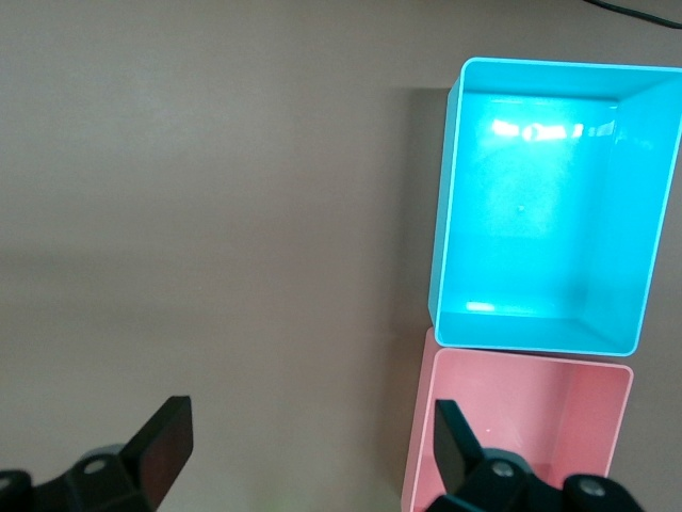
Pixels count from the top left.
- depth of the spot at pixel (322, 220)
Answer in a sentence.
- The spot at pixel (322, 220) appears at a camera distance of 0.560 metres.
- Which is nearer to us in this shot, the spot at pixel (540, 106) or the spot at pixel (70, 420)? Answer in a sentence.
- The spot at pixel (540, 106) and the spot at pixel (70, 420) differ in depth, and the closer of them is the spot at pixel (540, 106).
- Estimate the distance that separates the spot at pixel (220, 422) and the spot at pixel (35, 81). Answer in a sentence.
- The estimated distance from the spot at pixel (35, 81) to the spot at pixel (220, 422) is 0.533 metres.
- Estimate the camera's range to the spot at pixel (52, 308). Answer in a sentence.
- The spot at pixel (52, 308) has a depth from the camera of 0.592 metres.
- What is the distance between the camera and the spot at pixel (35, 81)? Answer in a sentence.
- Looking through the camera, the spot at pixel (35, 81) is about 0.533 metres away.
